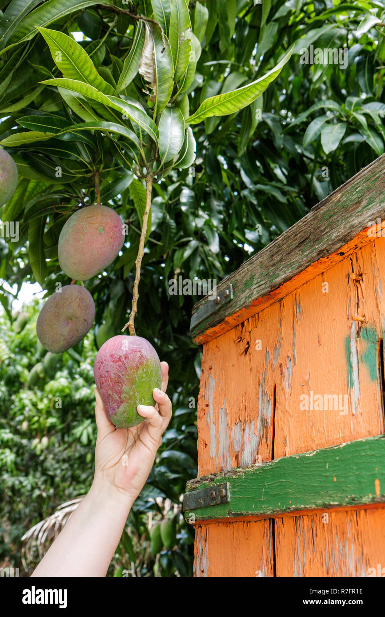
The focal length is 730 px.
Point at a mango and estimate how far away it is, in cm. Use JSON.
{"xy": [126, 377], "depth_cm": 92.6}
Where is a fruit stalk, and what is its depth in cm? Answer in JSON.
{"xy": [140, 256], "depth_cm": 90.9}
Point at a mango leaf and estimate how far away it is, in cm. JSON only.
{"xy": [109, 102], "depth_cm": 91.8}
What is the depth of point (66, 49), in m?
0.915
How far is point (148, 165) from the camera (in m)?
0.998
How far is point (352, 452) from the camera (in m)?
0.853
